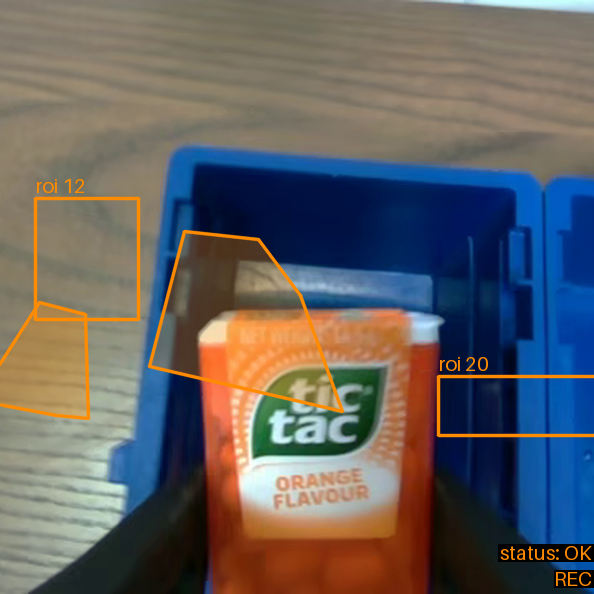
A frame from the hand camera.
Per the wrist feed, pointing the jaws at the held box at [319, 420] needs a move up.
